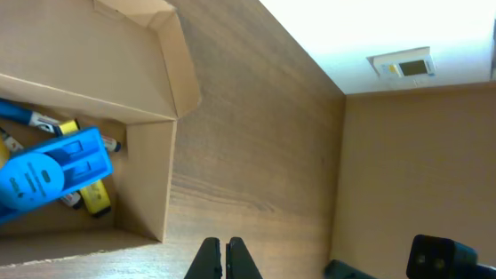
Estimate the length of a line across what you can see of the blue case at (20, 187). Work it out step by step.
Actual size: about 5.0 cm
Edge pixels: (8, 160), (31, 210)
Size in the image = sqrt((31 - 8)^2 + (210 - 160)^2) = 55 px
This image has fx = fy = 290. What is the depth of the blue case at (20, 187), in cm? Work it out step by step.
Distance = focal length * actual size / size in the image = 290 * 5.0 / 55 = 26.4 cm
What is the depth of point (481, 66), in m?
0.682
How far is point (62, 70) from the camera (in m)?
0.234
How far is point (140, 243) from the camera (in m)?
0.291
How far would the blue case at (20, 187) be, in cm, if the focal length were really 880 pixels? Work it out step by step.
Distance = focal length * actual size / size in the image = 880 * 5.0 / 55 = 80.0 cm
